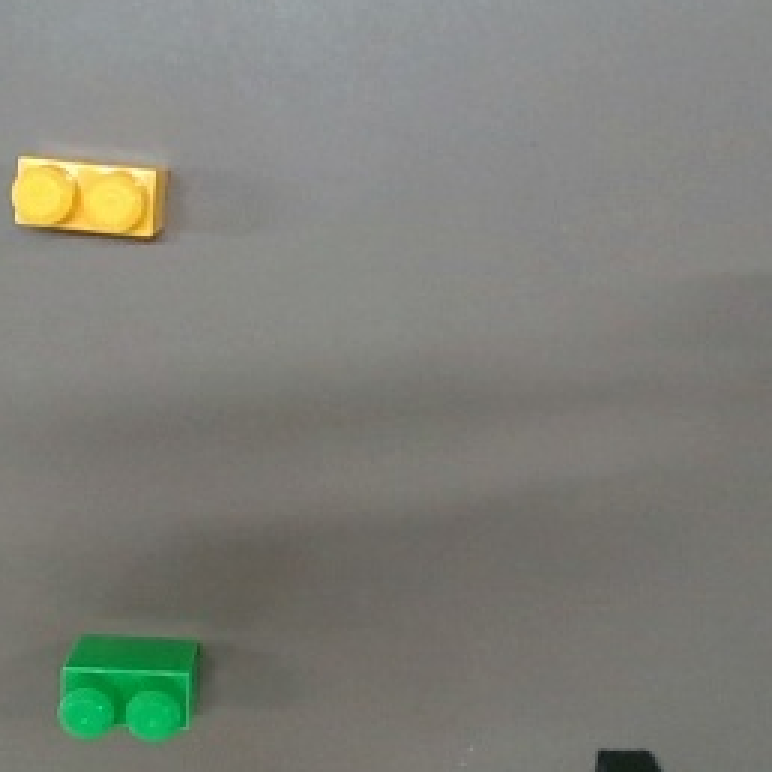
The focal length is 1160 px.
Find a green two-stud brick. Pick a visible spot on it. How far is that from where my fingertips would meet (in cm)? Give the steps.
Where the fingertips would meet: at (259, 771), depth ~ 16.4 cm
Green two-stud brick: at (121, 680), depth ~ 55.8 cm
Forward = object depth - fingertip depth = 55.8 - 16.4 = 39.4 cm
Right of the fingertips ~ -9.1 cm
Down from the fingertips ~ 10.5 cm
Total distance = sqrt(forward**2 + right**2 + down**2) = sqrt(39.4**2 + (-9.1)**2 + 10.5**2) = 41.8 cm
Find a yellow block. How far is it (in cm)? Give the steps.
Position in the image: (88, 198)
Edge pixels: (13, 191), (162, 204)
Size in the image = sqrt((162 - 13)**2 + (204 - 191)**2) = 150 px
Real size ~ 6.7 cm
Depth = focal length * real size / size in the image = 1160 * 6.7 / 150 = 51.8 cm
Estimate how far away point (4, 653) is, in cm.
60.3
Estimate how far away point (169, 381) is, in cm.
57.6
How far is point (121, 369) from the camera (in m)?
0.574
